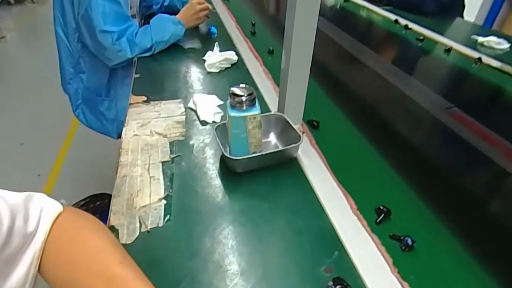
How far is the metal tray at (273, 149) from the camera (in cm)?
51.6
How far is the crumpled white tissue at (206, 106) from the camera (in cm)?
64.5
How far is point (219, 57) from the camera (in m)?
0.816
